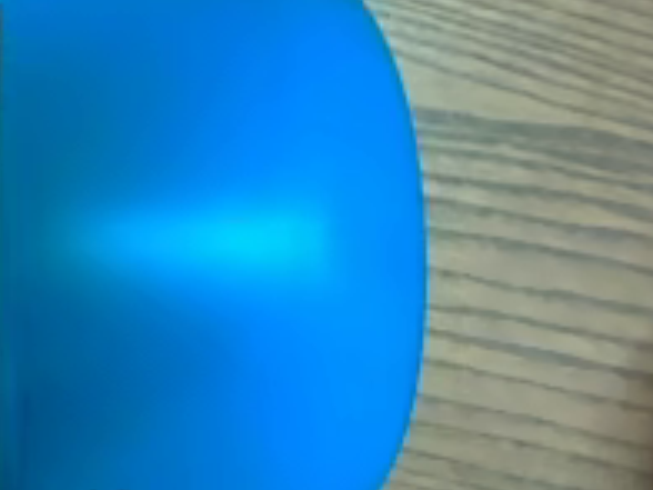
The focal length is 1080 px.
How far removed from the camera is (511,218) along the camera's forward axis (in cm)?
33.6

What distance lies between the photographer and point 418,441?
1.088 feet

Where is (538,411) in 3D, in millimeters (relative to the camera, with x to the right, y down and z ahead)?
(57, 47, 341)

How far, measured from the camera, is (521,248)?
33.7 cm

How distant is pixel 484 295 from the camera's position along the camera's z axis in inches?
13.19

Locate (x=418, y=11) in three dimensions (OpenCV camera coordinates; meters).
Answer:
(0.025, -0.068, 0.326)

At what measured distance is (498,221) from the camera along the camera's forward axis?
1.099 feet

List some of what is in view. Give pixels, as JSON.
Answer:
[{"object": "bright blue scoop", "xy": [214, 251]}]

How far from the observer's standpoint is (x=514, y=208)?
13.24 inches

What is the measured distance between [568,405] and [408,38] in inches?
4.54

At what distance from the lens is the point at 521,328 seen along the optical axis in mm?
338

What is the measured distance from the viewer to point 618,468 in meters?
0.348
